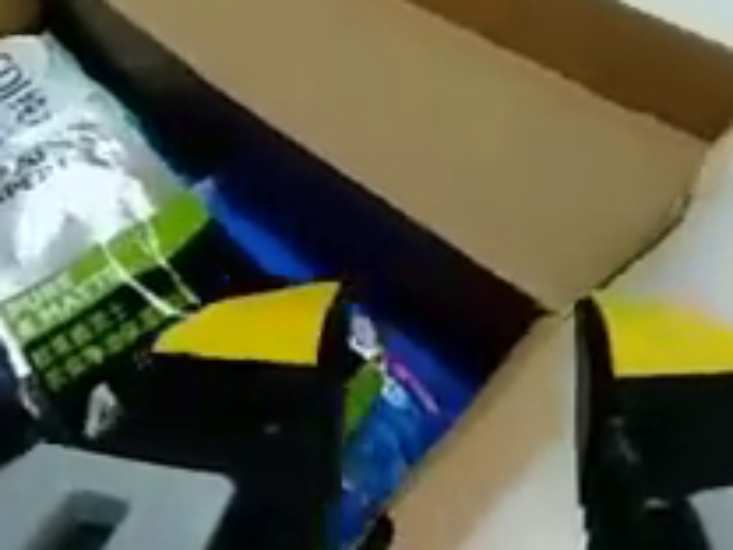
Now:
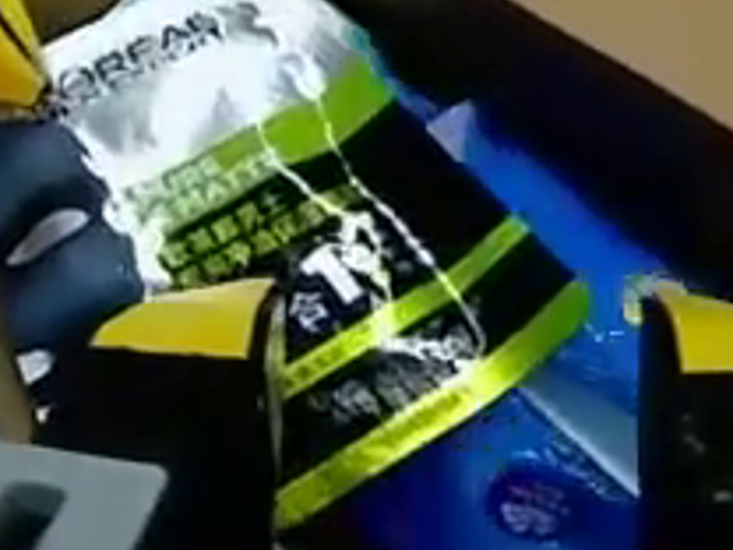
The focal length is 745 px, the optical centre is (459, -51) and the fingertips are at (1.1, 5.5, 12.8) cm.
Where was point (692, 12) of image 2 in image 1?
[394, 100]
